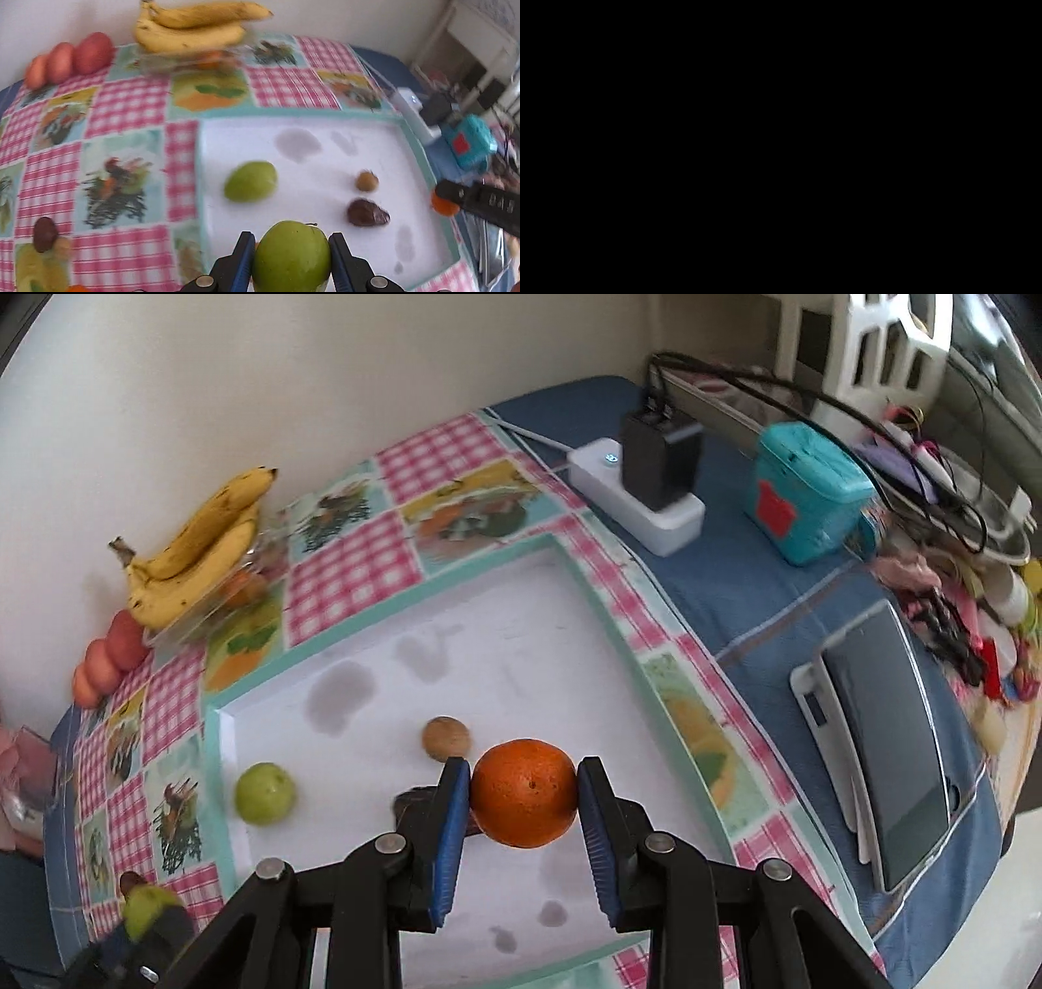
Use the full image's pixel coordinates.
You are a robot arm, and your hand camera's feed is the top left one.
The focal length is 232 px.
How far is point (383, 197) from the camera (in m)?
0.271
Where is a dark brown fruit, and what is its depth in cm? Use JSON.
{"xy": [367, 213], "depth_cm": 22.1}
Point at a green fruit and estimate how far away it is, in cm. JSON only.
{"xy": [291, 273], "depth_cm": 9.0}
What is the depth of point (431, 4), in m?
0.395
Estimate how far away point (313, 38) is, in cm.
44.3
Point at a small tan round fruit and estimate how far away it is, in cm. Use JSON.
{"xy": [367, 181], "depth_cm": 25.0}
